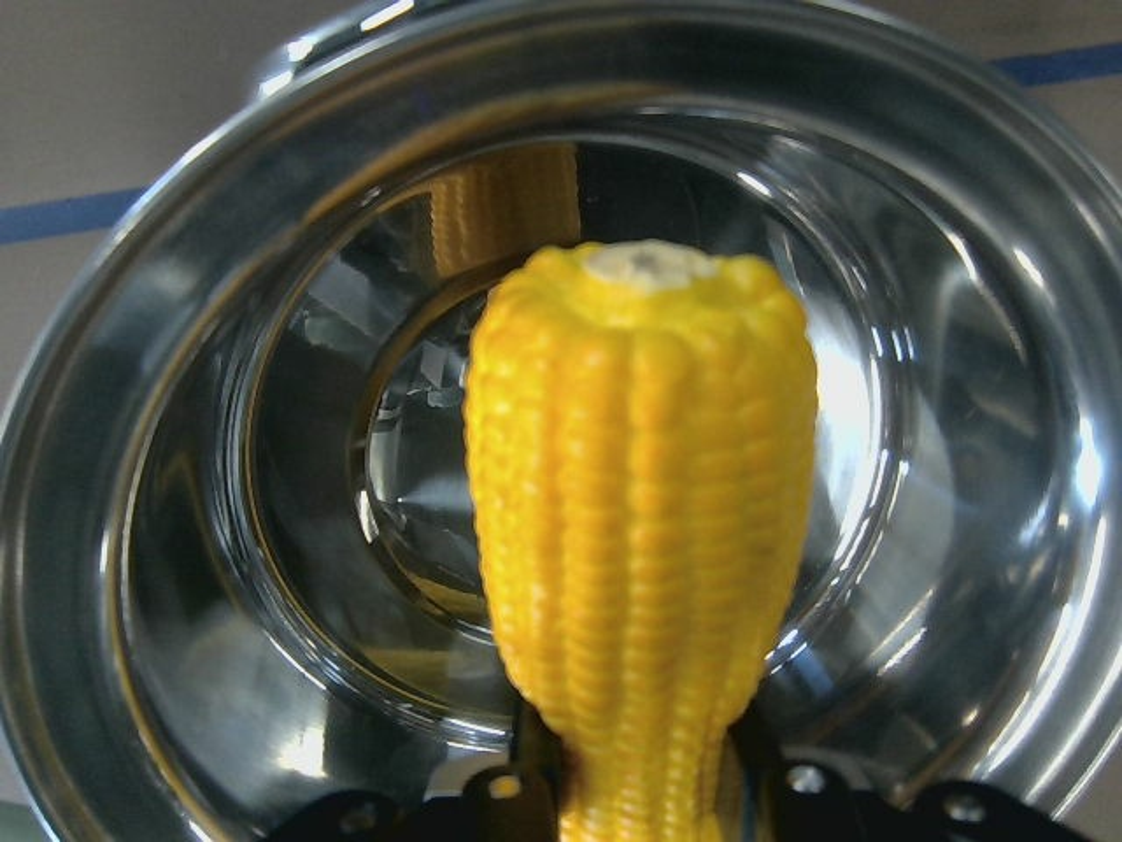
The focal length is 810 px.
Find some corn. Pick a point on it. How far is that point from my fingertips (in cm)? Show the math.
Where the fingertips would meet: pixel (628, 715), depth ≈ 16.0 cm
Corn: pixel (640, 411), depth ≈ 10.2 cm
Ahead = object depth - fingertip depth = 10.2 - 16.0 = -5.8 cm
Right of the fingertips ≈ -0.3 cm
Down from the fingertips ≈ -6.0 cm
Distance = √(ahead² + right² + down²) = √((-5.8)² + (-0.3)² + (-6.0)²) = 8.4 cm
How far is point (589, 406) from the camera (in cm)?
10.3
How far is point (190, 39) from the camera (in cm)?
23.1
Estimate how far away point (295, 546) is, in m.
0.227
